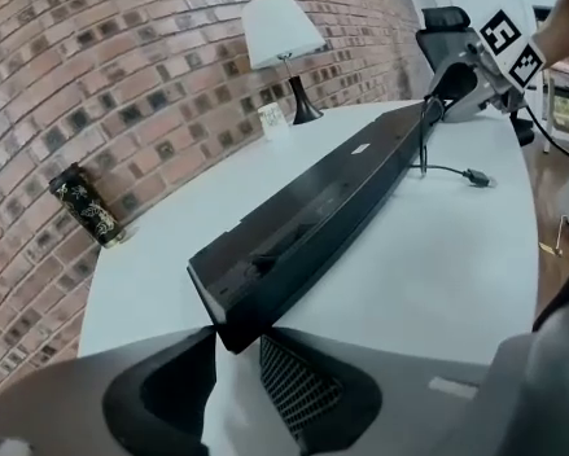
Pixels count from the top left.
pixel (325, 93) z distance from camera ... 29.7 inches
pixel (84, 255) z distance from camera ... 13.3 inches
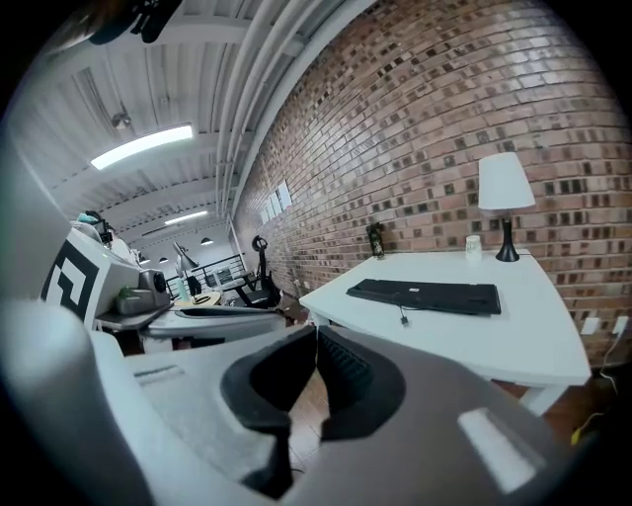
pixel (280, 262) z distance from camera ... 94.3 inches
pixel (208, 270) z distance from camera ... 151.4 inches
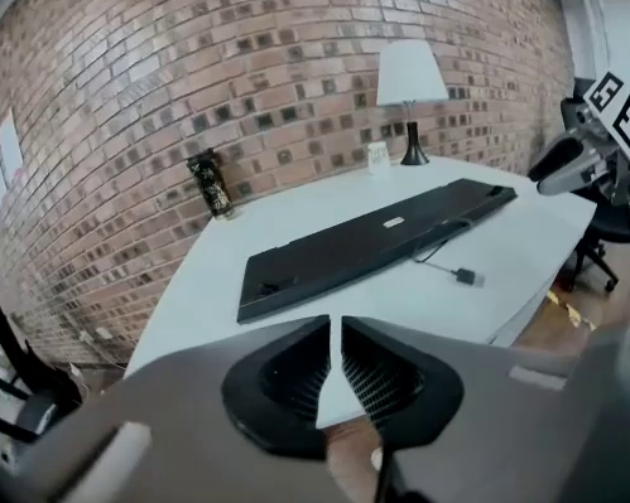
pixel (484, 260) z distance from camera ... 7.0 inches
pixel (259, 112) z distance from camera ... 18.7 inches
